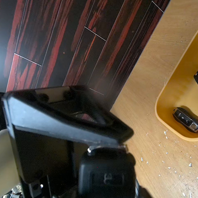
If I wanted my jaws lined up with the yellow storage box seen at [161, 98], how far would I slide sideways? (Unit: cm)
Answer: 15.0 cm right
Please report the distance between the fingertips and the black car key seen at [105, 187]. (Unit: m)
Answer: 0.016 m
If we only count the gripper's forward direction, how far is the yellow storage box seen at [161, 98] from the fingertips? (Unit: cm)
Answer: 28.2 cm
